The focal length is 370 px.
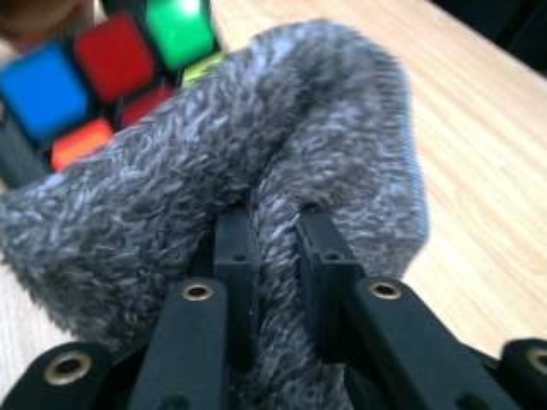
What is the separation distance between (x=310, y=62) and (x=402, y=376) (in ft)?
0.238

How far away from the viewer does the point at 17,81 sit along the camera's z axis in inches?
3.83

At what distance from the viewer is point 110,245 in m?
0.075

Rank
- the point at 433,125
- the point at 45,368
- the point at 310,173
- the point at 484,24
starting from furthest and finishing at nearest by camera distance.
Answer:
the point at 484,24 → the point at 433,125 → the point at 310,173 → the point at 45,368

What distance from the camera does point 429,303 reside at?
8.97 inches

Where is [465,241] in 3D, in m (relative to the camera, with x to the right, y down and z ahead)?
(0.130, 0.025, 0.264)

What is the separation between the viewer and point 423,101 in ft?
1.194

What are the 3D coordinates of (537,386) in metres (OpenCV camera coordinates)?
(0.036, 0.025, 0.054)

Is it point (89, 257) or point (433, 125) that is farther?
point (433, 125)

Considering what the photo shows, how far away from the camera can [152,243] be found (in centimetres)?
8.1

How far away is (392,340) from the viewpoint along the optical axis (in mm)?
58

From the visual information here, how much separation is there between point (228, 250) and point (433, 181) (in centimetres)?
25.6

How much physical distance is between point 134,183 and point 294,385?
55 mm

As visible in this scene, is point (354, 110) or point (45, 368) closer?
point (45, 368)

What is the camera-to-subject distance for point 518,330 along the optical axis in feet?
0.754

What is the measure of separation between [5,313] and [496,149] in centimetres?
37.9

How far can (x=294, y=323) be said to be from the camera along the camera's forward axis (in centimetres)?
8.4
